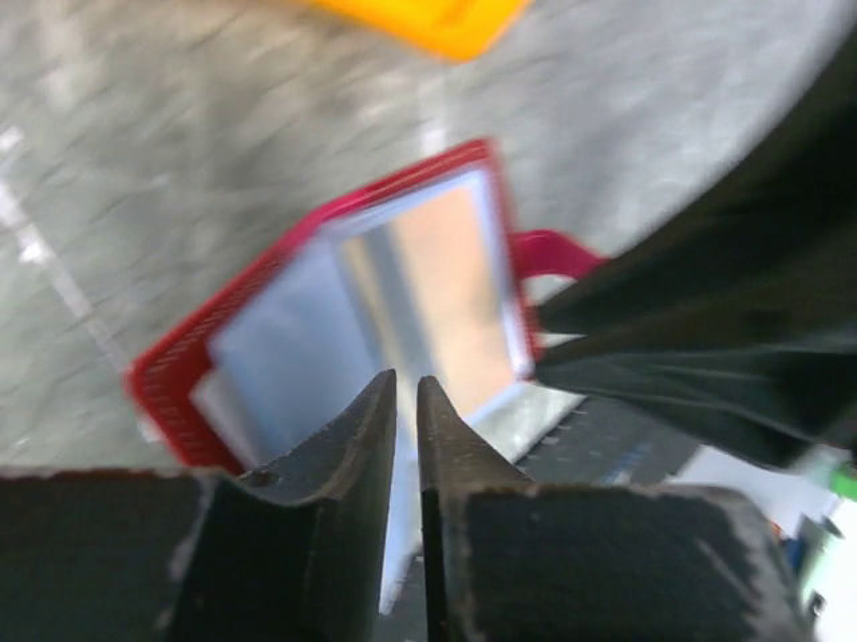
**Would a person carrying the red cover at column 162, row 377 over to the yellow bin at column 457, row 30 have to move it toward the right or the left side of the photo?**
right

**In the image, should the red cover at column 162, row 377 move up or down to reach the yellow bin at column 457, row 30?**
up

